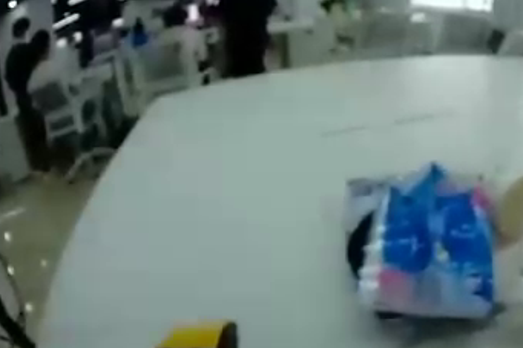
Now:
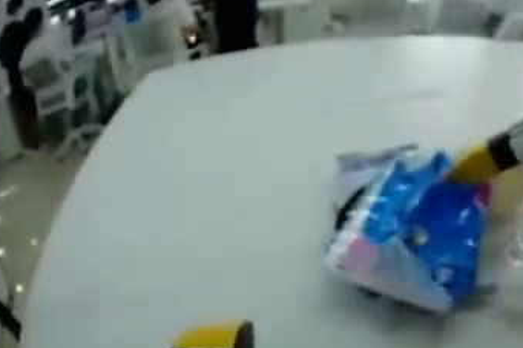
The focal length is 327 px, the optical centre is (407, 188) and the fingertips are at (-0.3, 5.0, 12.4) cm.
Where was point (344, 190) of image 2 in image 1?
[354, 215]
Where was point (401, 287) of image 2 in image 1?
[411, 307]
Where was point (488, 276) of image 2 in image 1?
[498, 294]
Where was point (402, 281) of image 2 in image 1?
[412, 301]
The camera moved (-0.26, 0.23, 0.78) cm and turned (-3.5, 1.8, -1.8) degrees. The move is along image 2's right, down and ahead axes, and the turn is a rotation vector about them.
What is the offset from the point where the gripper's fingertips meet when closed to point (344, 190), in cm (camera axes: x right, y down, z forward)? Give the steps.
Same point in image 1: (354, 215)
Lens distortion: small
Without the rotation = (354, 215) rotated by (3.5, -1.8, 1.8) degrees = (343, 193)
Shift in y = 193 - 190 = 3 px, too small to triangulate
Depth by eye ~ 34.8 cm
Right of the camera = (x - centre x) * depth / focal length = (344 - 407) * 34.8 / 327 = -6.7 cm
Down from the camera = (y - centre y) * depth / focal length = (190 - 188) * 34.8 / 327 = 0.2 cm
From the fingertips = (right, down, depth) - fingertips = (-6.7, 0.2, 34.8) - (-0.3, 5.0, 12.4) = (-6.4, -4.8, 22.4) cm
Would closing now pinch that exact spot? no
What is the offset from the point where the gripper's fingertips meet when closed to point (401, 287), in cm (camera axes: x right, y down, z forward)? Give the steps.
Same point in image 1: (411, 307)
Lens distortion: small
Without the rotation = (411, 307) rotated by (3.5, -1.8, 1.8) degrees = (397, 285)
Shift in x = 397 - 401 = -4 px, too small to triangulate
Depth by eye ~ 21.9 cm
Right of the camera ~ -0.4 cm
Down from the camera ~ 6.9 cm
From the fingertips = (right, down, depth) - fingertips = (-0.4, 6.9, 21.9) - (-0.3, 5.0, 12.4) = (-0.1, 1.9, 9.5) cm
Would closing now pinch that exact spot? no
